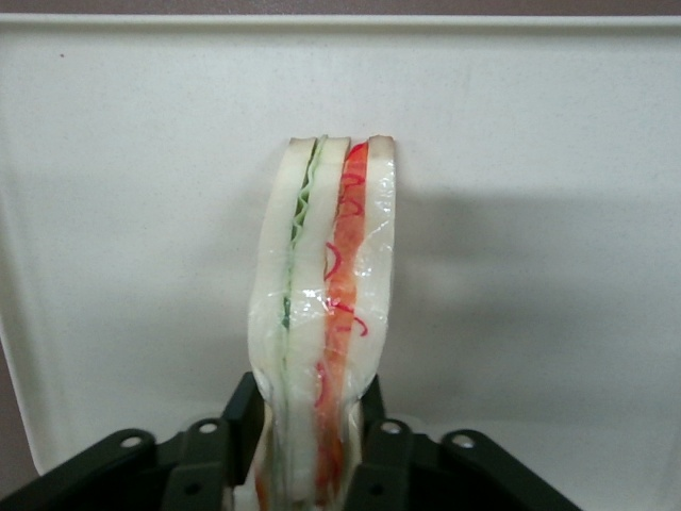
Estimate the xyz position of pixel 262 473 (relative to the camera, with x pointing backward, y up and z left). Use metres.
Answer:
(-0.136, -0.070, 0.027)

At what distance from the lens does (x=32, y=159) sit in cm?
19.8

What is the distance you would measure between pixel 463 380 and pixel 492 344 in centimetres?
2.5

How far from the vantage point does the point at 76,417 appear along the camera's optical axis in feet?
0.80

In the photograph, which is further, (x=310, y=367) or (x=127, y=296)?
(x=127, y=296)

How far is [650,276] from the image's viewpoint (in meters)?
0.20

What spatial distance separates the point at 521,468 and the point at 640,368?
15.7cm

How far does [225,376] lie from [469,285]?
0.460 ft

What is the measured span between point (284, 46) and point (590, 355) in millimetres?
209

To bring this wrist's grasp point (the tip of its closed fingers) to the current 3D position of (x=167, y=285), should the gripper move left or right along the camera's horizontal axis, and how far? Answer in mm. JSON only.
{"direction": "left", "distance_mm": 79}

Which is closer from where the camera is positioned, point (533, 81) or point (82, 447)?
point (533, 81)

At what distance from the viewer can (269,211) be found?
0.520ft

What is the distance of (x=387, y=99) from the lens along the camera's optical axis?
17.9cm

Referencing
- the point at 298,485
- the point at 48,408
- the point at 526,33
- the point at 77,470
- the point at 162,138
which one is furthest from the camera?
the point at 48,408

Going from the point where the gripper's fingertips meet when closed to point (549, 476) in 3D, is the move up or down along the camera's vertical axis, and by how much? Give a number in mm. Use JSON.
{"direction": "down", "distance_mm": 71}

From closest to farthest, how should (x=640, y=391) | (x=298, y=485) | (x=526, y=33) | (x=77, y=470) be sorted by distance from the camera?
(x=77, y=470), (x=298, y=485), (x=526, y=33), (x=640, y=391)

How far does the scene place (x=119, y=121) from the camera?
7.48 inches

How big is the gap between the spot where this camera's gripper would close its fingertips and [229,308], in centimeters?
7.6

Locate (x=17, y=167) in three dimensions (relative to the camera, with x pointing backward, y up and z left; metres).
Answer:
(-0.200, 0.045, 0.159)

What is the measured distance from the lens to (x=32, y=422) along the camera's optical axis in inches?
9.78

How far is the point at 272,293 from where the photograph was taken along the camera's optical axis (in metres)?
0.14

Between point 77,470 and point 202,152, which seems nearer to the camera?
point 77,470

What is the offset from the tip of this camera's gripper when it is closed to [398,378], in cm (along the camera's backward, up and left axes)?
(-5.7, -1.0, -4.2)

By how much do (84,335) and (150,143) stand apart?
0.12 m

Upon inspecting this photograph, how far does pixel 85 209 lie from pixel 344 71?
0.14 metres

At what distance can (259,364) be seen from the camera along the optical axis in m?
0.14

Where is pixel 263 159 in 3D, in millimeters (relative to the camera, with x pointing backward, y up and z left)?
(-191, 47, 37)
